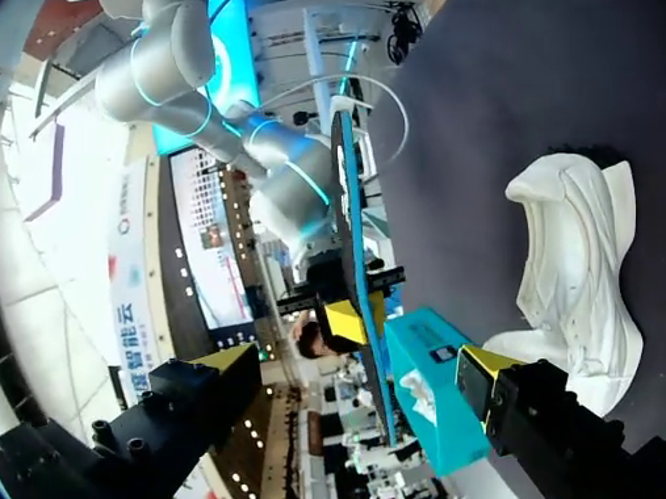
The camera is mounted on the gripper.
> Is pixel (557, 235) more than 36 cm from where the picture was taken?
A: Yes
B: No
B
> Checking: how far is pixel (313, 58) from my camera right now?
A: 136 cm
B: 88 cm
C: 209 cm
D: 322 cm
C
> Depth reading at pixel (470, 240)?
A: 46 cm
B: 22 cm
A
> What is the distance between the camera and pixel (436, 184)?
A: 55 cm
B: 37 cm
A
> Along the optical axis, what's the offset from pixel (507, 129) to pixel (300, 112)?
A: 419 cm
B: 195 cm
A
> Find the depth of pixel (162, 339).
A: 1088 cm
B: 531 cm
B
